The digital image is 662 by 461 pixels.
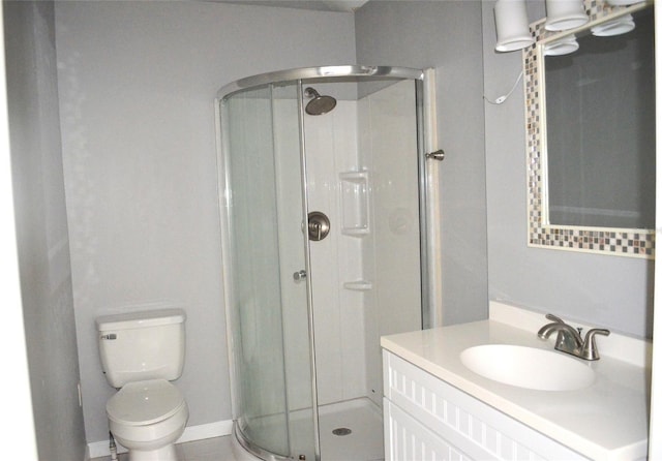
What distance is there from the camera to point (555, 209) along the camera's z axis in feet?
6.19

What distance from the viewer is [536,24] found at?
1899 mm

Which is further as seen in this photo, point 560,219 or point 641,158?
point 560,219

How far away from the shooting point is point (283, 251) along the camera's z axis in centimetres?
276

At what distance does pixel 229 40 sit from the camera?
3.25 m

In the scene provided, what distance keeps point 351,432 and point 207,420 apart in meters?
0.86

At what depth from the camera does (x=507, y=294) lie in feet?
6.95

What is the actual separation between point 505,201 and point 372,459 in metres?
1.60

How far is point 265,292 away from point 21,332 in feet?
6.76

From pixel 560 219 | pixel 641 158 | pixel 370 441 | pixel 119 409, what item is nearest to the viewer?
pixel 641 158

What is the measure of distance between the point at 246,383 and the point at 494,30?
2.22m

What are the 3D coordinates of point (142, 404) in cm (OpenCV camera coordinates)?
(-91, 84, 269)

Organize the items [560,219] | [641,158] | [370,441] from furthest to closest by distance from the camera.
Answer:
[370,441]
[560,219]
[641,158]

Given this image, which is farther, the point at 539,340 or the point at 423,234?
the point at 423,234

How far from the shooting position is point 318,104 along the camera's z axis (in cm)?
315

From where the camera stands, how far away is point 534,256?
1.98 m

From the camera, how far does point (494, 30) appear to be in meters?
2.11

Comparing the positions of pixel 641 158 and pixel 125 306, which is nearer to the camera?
pixel 641 158

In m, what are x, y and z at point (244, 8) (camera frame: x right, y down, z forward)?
(-0.51, -1.30, 3.27)

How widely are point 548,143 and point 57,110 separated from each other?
240cm

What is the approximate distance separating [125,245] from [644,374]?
257cm

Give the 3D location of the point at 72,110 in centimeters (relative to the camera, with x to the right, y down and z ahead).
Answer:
(-138, -64, 297)

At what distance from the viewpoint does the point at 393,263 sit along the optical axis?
307 centimetres
